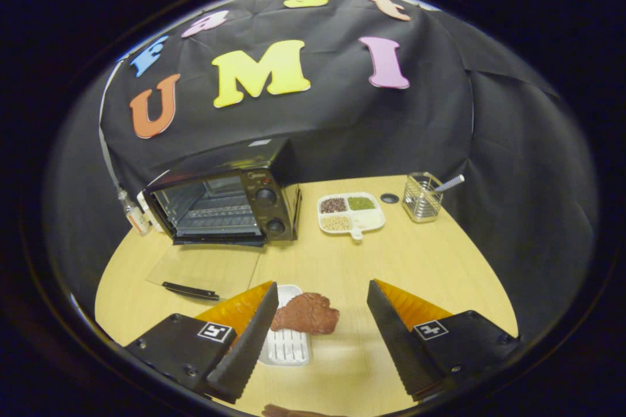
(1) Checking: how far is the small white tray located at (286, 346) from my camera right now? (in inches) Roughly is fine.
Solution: about 7 in
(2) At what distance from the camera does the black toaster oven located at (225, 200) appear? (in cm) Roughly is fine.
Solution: about 50 cm
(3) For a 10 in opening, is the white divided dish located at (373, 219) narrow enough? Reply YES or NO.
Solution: YES
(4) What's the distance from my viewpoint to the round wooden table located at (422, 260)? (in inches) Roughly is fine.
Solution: about 13 in
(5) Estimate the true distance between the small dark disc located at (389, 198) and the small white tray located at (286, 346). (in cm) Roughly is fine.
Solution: about 48 cm
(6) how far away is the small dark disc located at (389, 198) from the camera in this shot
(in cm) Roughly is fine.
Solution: about 51 cm
